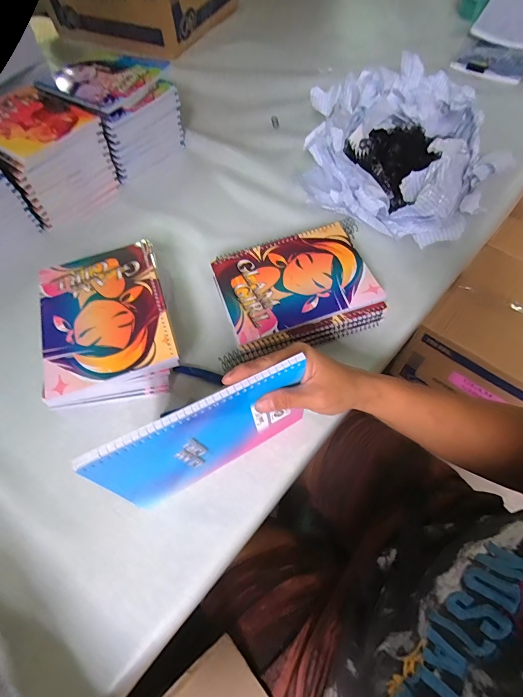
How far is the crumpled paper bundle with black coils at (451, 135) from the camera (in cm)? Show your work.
Endpoints: (310, 154), (509, 154)
True size ≈ 32.6 cm
Apparent size = 509 − 310 = 199 px
Focal length ≈ 350 px
Depth = focal length × true size / apparent size = 350 × 32.6 / 199 = 57.3 cm
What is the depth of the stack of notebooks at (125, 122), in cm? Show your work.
Endpoints: (74, 63), (160, 162)
True size ≈ 25.1 cm
Apparent size = √((160 − 74)² + (162 − 63)²) = 131 px
Depth = focal length × true size / apparent size = 350 × 25.1 / 131 = 67.1 cm
